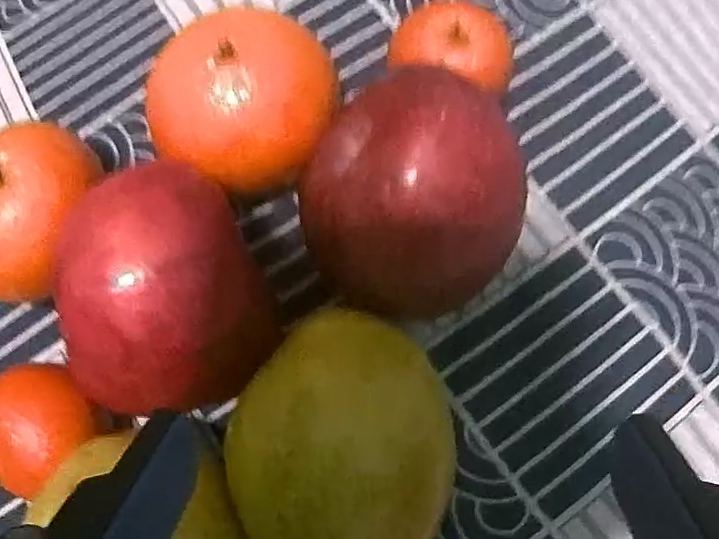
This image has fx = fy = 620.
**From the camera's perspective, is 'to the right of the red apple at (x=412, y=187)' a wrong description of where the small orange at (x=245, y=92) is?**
Yes.

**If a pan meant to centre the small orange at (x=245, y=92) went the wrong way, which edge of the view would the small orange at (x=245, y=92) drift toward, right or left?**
Left.

